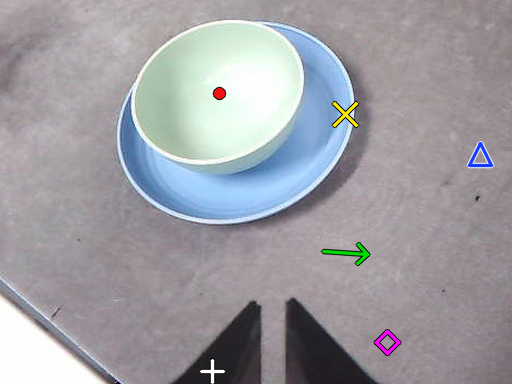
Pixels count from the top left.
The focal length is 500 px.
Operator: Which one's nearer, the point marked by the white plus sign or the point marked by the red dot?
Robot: the point marked by the white plus sign
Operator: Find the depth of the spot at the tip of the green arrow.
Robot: 359 mm
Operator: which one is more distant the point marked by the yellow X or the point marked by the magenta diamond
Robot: the point marked by the yellow X
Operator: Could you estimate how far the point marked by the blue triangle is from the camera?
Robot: 380 mm
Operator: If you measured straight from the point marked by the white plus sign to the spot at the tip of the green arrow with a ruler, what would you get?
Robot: 287 mm
